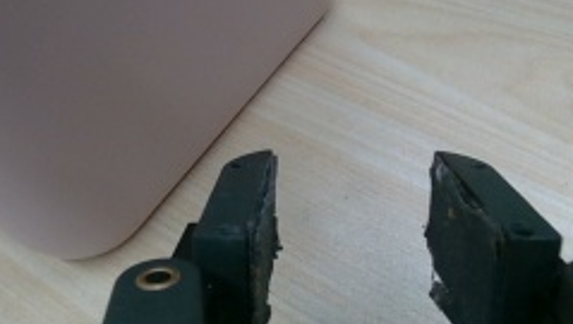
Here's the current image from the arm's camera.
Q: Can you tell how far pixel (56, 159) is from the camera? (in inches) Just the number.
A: 4.8
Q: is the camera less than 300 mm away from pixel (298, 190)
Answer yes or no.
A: yes
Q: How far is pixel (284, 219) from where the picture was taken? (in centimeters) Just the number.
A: 15.5
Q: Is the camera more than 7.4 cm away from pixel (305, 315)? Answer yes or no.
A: yes
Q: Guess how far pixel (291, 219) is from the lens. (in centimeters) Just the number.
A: 15.5
